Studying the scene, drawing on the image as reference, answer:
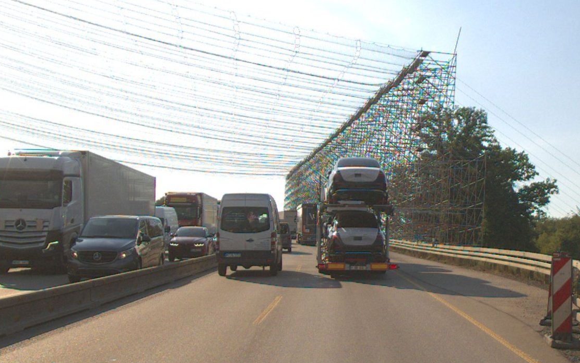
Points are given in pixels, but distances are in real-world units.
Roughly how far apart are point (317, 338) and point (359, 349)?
1304mm

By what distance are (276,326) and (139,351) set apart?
314cm

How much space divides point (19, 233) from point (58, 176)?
6.81ft

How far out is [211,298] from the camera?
18.8m

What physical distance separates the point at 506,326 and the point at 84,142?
2002cm

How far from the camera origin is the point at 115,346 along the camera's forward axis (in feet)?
36.8

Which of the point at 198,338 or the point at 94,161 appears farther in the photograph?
the point at 94,161

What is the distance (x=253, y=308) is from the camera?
53.7 ft

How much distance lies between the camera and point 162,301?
60.0 ft

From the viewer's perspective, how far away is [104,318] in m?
14.7

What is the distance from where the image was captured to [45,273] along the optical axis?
1133 inches

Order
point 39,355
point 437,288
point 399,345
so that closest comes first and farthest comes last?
point 39,355, point 399,345, point 437,288

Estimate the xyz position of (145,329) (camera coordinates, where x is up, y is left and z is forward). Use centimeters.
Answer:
(-214, 217, 1293)

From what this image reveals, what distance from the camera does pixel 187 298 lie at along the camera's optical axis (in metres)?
18.8

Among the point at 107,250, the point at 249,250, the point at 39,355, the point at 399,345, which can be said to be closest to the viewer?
the point at 39,355

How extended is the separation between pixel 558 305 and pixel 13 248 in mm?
20081

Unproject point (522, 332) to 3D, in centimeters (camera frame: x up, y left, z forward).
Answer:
(-222, -358, 1267)

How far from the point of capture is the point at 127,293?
18964 millimetres

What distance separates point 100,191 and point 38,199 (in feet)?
14.5

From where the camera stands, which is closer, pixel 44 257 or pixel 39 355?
pixel 39 355

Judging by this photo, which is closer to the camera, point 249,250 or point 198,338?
point 198,338

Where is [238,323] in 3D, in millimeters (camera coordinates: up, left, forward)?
(-2206, 834, 13795)

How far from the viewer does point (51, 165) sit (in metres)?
27.8
